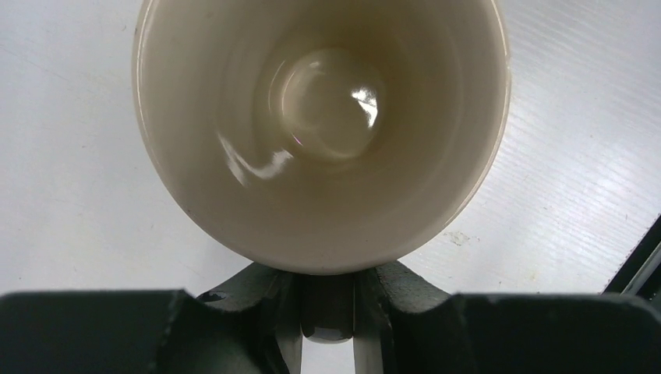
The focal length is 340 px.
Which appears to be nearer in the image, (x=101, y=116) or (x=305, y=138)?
(x=305, y=138)

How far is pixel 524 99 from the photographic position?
205mm

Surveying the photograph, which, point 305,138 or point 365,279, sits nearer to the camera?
point 365,279

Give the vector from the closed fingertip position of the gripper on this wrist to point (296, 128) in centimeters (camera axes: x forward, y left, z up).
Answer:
(0.1, 1.4, 4.7)

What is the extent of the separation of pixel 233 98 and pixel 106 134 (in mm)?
158

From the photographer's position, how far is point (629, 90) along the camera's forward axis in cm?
20.0

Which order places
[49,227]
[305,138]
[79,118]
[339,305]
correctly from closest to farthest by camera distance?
[339,305] < [305,138] < [79,118] < [49,227]

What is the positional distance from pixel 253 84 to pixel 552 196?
0.668 ft

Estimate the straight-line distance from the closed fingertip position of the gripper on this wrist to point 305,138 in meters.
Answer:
0.044

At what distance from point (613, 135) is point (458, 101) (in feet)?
0.612

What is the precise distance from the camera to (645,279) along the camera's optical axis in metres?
0.235

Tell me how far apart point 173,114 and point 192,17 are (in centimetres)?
2.8

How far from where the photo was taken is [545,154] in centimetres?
21.3

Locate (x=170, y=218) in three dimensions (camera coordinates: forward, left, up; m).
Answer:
(0.236, 0.112, -0.018)

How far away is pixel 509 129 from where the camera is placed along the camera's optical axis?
0.210m

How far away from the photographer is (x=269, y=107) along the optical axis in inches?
5.43

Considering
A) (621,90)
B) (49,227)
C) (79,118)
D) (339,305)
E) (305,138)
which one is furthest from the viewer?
(49,227)

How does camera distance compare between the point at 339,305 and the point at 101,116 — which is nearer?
the point at 339,305

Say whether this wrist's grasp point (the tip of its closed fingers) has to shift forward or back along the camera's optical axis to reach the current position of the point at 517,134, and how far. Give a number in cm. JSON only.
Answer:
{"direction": "forward", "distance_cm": 6.1}

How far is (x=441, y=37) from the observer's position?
9.1 cm

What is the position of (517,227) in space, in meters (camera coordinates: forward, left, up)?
(0.226, -0.127, -0.023)

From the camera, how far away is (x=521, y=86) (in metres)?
0.203

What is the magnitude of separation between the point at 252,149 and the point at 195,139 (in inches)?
1.03

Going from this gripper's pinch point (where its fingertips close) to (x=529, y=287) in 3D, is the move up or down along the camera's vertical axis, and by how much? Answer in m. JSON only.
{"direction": "down", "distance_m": 0.049}

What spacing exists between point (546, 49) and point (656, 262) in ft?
0.569

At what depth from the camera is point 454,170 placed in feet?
0.290

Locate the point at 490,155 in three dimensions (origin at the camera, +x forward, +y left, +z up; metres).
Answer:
(0.081, -0.039, 0.009)
